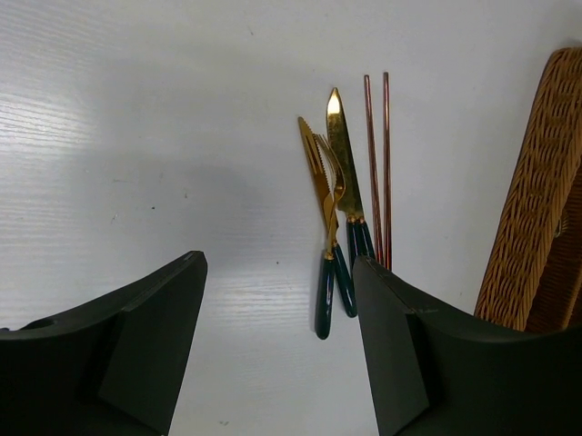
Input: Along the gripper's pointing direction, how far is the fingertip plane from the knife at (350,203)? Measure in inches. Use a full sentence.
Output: The forward offset of the knife at (350,203) from the gripper's fingertips along the approach axis is 5.3 in.
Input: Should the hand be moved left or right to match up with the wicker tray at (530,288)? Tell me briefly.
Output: The wicker tray at (530,288) lies to the gripper's right.
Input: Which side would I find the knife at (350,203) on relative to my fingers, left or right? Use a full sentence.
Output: The side of the gripper that the knife at (350,203) is on is the right.
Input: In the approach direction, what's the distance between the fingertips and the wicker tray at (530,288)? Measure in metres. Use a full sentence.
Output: Depth-wise, along the approach, the wicker tray at (530,288) lies in front of the fingers by 0.110 m.
